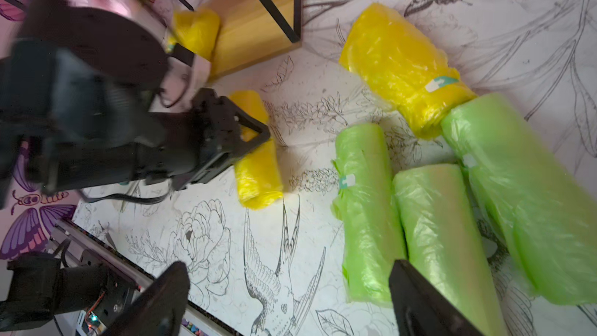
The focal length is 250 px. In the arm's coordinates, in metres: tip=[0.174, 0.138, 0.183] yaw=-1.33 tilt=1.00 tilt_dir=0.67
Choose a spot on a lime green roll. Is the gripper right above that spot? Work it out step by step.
Lime green roll: at (578, 257)
Where the gripper would land: (380, 262)
Gap right in the image ≈ 0.114 m
Gap up in the image ≈ 0.005 m
Image right, in the arm's axes = (cos(yaw), sin(yaw)) = (cos(-1.33), sin(-1.33)) = (0.238, -0.971)
Image up, in the arm's axes = (-sin(yaw), cos(yaw)) = (0.971, 0.238)
Move = gap right × image right + gap up × image up = 0.114 × (0.238, -0.971) + 0.005 × (0.971, 0.238) = (0.032, -0.110) m
New position = tip + move = (0.174, 0.138) + (0.032, -0.110) = (0.206, 0.028) m
Length of the move = √(0.032² + (-0.110)²) = 0.115 m
Lined up (within 0.02 m)? 0.115 ≥ 0.02, so no
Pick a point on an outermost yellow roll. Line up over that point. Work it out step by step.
Outermost yellow roll: at (388, 52)
Where the gripper would land: (380, 262)
Gap right in the image ≈ 0.035 m
Gap up in the image ≈ 0.171 m
Image right, in the arm's axes = (cos(yaw), sin(yaw)) = (cos(-1.33), sin(-1.33)) = (0.238, -0.971)
Image up, in the arm's axes = (-sin(yaw), cos(yaw)) = (0.971, 0.238)
Move = gap right × image right + gap up × image up = 0.035 × (0.238, -0.971) + 0.171 × (0.971, 0.238) = (0.174, 0.007) m
New position = tip + move = (0.174, 0.138) + (0.174, 0.007) = (0.348, 0.145) m
Length of the move = √(0.174² + 0.007²) = 0.174 m
Lined up before the move (within 0.02 m)? 0.174 ≥ 0.02, so no
